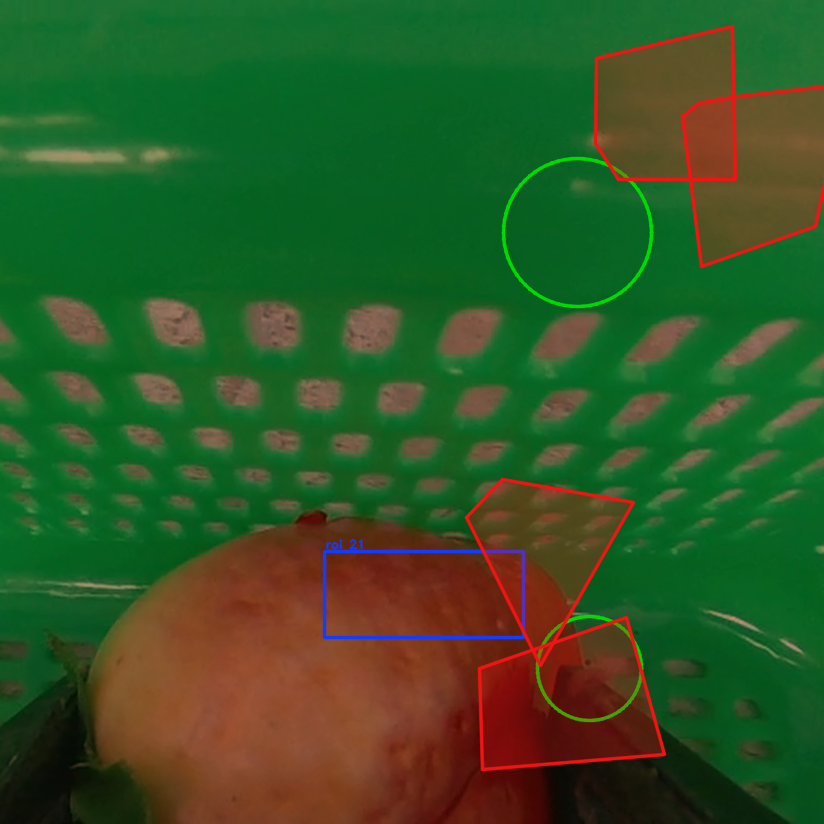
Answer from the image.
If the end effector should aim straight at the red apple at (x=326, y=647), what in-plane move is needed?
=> left: 0.00 meters, then up: 0.02 meters
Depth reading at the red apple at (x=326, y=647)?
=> 0.08 meters
